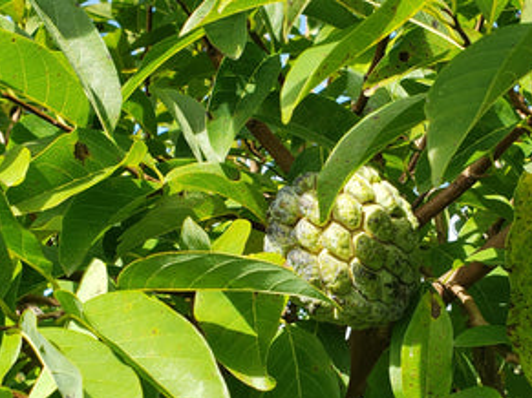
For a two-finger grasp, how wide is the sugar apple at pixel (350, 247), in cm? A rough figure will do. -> Close to 8 cm.
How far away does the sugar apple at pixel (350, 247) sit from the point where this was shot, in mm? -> I'd say 603 mm.
